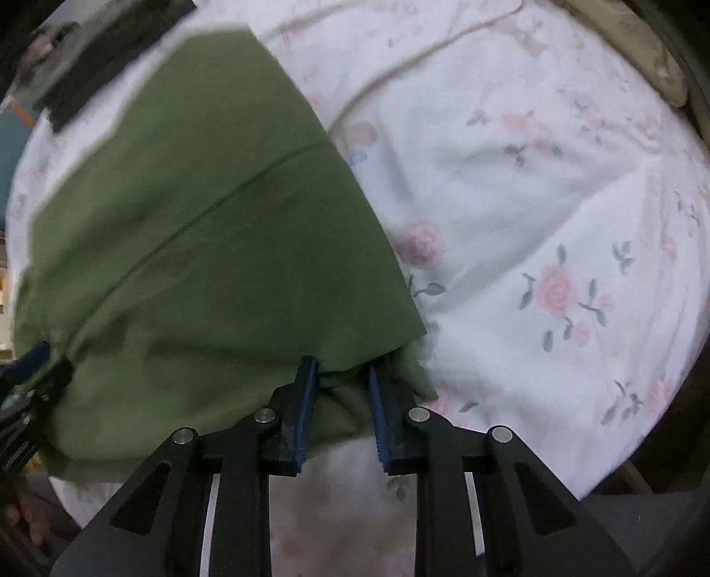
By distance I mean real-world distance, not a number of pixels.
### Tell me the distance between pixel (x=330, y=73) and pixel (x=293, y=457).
approximately 8.1 in

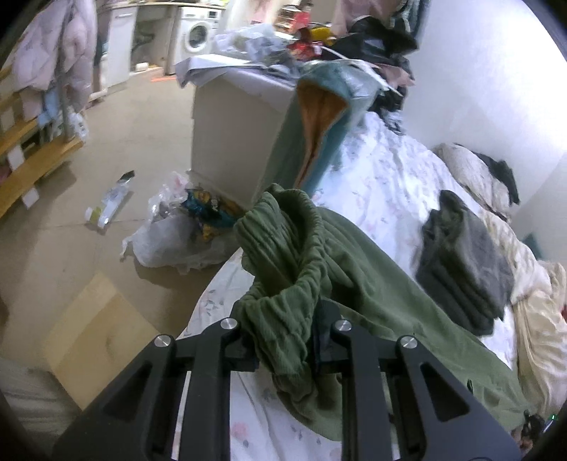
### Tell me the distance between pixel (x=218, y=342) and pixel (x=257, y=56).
approximately 23.5 in

